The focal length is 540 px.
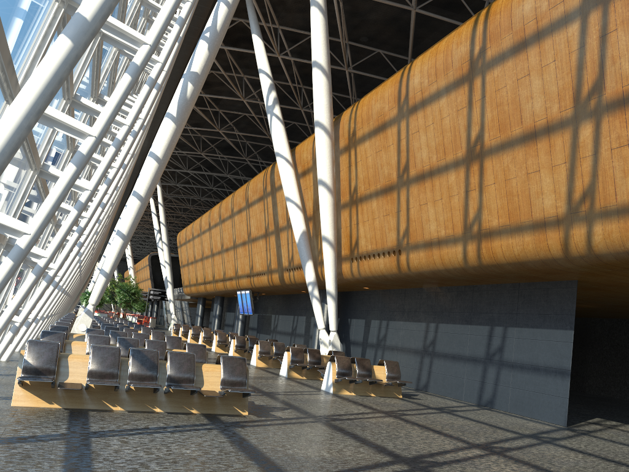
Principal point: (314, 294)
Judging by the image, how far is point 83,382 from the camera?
7.59 meters

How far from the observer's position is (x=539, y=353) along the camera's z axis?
11.9m

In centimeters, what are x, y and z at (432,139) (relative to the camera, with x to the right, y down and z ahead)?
(269, -355, 1236)

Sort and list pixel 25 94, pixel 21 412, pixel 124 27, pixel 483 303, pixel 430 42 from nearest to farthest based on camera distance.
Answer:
1. pixel 25 94
2. pixel 124 27
3. pixel 21 412
4. pixel 483 303
5. pixel 430 42

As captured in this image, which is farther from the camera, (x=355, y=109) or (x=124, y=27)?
(x=355, y=109)

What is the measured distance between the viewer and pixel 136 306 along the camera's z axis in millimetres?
55360

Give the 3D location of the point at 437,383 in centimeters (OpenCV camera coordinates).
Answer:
(343, 248, 1510)

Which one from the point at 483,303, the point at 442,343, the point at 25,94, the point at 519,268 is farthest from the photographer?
the point at 442,343

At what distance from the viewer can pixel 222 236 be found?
30692mm

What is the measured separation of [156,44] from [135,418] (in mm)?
4569

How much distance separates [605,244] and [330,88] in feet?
32.3

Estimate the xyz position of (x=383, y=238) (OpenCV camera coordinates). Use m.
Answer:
(1.89, -1.53, 14.83)

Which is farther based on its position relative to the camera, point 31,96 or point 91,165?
point 91,165

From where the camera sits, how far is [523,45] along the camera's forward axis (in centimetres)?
968

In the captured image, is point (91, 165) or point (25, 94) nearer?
point (25, 94)

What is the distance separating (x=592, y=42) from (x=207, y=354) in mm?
8892

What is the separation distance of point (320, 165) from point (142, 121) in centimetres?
673

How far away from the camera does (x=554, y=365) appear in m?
11.5

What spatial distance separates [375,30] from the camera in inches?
1148

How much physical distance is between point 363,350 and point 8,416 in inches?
544

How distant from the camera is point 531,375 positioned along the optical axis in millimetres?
12073

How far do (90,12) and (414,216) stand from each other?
11225 mm

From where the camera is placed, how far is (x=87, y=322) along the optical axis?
583 inches
